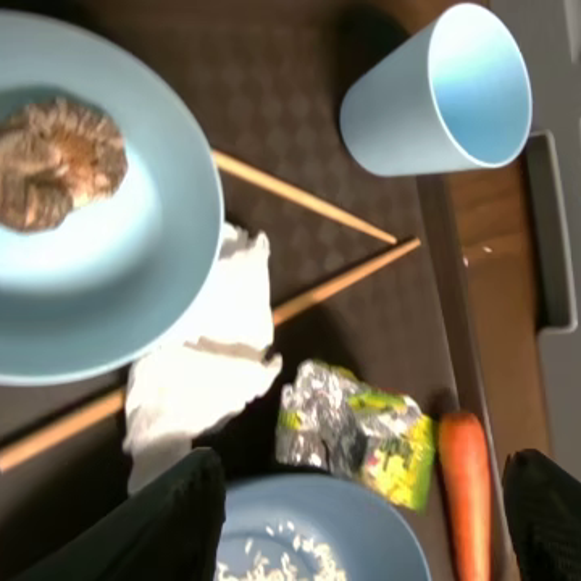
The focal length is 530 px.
[request] In which direction, left or right, would the large blue bowl at column 15, row 309 need to slide to be horizontally centred in this wrist-camera image? Answer in JSON.
[reply] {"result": "right"}
[request] Taking the brown tray at column 262, row 58 as reference, does the large blue bowl at column 15, row 309 lie to the right or left of it in the picture? Answer in JSON.
[reply] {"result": "left"}
[request] In image coordinates, is the large blue bowl at column 15, row 309 located right or left of the carrot? Answer in JSON.
[reply] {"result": "left"}
[request] Toward the carrot in the image: is the brown tray at column 262, row 58 moved up or down? Answer in JSON.
[reply] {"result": "down"}
[request] Up or down in the image: which way must the brown tray at column 262, row 58 move to reach the large blue bowl at column 15, row 309? Answer in JSON.
[reply] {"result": "down"}
[request] If the large blue bowl at column 15, row 309 stays put, does the carrot need a nudge closer to the camera or farther from the camera to meet it? Answer in JSON.
[reply] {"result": "closer"}
